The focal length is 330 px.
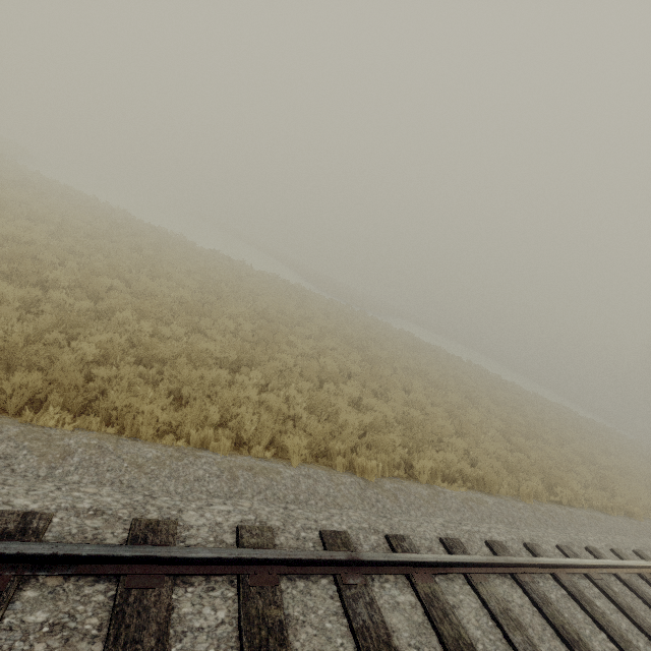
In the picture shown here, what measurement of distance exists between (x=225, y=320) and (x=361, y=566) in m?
8.32

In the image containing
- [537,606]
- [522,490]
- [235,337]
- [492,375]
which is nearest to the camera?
[537,606]

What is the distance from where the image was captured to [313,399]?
8.84 m

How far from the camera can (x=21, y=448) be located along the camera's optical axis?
3615 mm

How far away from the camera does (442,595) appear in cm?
402

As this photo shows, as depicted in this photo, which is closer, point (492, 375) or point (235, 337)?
point (235, 337)

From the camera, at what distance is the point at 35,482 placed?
3.29 metres

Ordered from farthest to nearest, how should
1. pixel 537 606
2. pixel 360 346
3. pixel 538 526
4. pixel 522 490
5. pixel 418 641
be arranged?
1. pixel 360 346
2. pixel 522 490
3. pixel 538 526
4. pixel 537 606
5. pixel 418 641

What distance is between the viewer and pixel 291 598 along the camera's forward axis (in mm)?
3232

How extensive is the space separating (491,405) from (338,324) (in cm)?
931

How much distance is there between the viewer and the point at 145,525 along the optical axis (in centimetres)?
321

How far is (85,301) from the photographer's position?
25.5 feet

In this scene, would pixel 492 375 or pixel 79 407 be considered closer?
pixel 79 407

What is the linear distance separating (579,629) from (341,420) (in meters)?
5.03

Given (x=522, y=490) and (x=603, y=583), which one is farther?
(x=522, y=490)

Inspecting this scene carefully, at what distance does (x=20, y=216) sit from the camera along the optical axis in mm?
12383

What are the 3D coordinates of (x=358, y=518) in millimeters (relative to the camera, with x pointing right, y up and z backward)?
(483, -2818, -4758)

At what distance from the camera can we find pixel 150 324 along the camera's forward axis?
798 cm

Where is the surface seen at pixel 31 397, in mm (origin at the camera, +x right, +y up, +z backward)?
(-4177, -1017, -4617)

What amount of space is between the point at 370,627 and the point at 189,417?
3836 millimetres

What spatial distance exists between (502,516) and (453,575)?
3.19m

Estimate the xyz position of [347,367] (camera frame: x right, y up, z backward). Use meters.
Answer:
(0.83, -1.60, -12.38)
